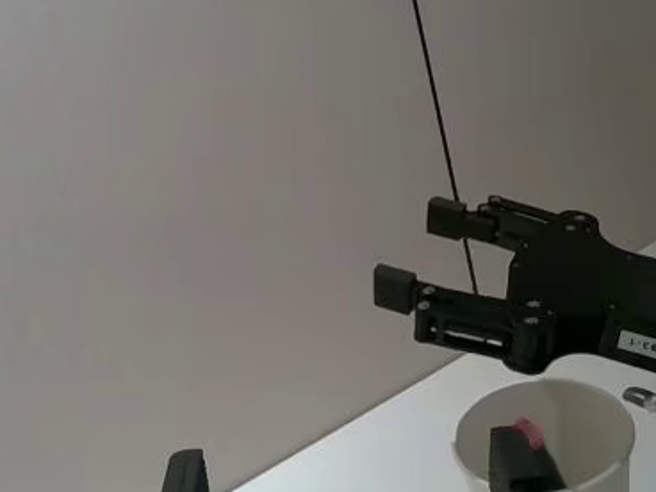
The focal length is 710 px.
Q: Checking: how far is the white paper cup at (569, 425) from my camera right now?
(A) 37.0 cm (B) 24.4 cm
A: (A)
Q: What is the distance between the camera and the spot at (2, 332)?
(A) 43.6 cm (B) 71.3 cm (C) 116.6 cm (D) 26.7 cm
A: (A)
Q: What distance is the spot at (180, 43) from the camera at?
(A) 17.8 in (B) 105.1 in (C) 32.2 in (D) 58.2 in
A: (A)
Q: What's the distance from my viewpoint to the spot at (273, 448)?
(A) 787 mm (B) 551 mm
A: (B)
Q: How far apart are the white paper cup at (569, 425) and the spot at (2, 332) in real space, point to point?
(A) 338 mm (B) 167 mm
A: (A)
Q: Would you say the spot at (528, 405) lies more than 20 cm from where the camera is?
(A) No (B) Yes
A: (B)
